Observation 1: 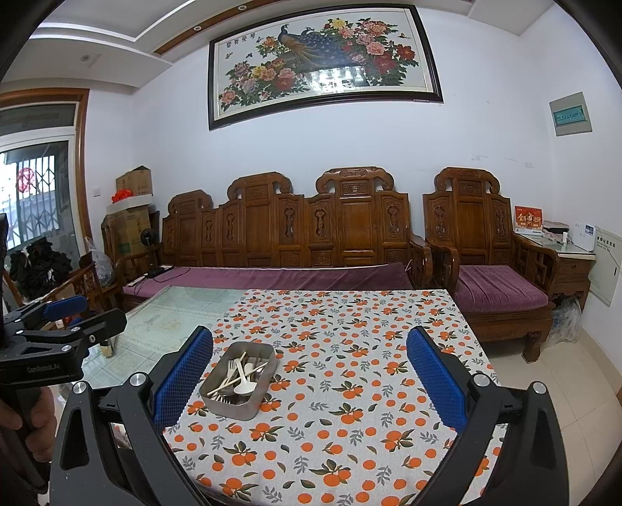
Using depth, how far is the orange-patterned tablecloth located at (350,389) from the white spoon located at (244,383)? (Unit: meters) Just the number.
0.23
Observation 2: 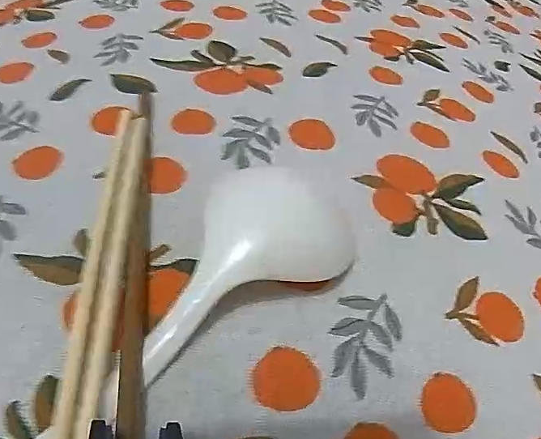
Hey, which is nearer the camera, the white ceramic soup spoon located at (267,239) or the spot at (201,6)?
white ceramic soup spoon located at (267,239)
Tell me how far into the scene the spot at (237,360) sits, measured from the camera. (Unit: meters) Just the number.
0.14
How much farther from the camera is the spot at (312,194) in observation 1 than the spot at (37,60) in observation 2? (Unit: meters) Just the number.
1.39
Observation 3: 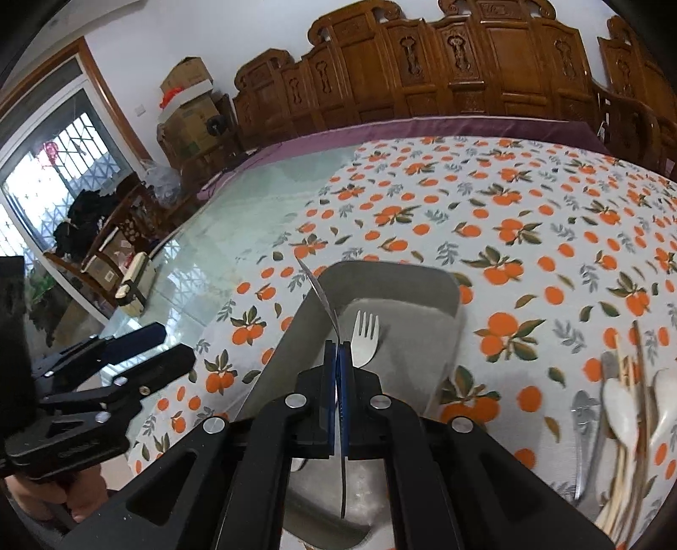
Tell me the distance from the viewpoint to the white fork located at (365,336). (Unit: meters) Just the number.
0.22
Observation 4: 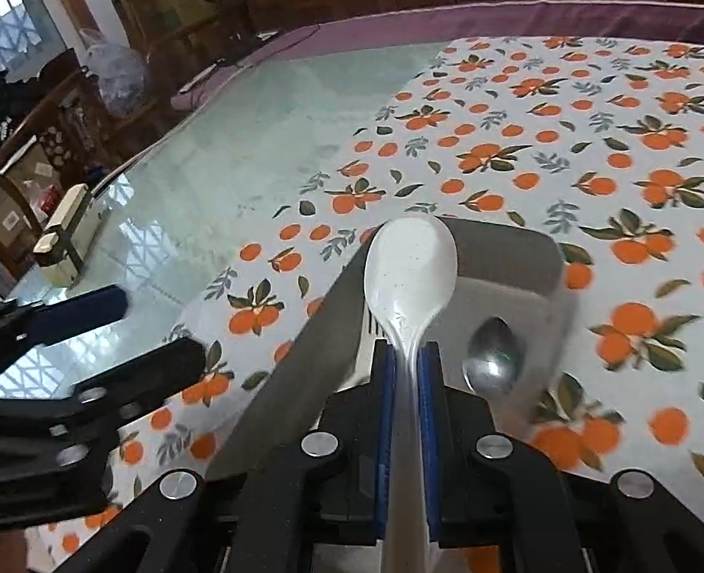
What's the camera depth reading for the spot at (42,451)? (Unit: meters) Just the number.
0.10
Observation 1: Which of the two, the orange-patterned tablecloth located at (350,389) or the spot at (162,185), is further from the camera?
spot at (162,185)
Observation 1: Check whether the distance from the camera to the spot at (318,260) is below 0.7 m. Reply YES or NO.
NO
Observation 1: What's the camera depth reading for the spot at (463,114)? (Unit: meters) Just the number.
1.18
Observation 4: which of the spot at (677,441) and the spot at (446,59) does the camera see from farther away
spot at (446,59)
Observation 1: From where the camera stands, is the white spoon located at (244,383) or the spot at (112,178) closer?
white spoon located at (244,383)
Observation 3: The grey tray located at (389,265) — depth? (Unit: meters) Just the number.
0.21
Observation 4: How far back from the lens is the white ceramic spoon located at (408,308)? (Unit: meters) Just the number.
0.13
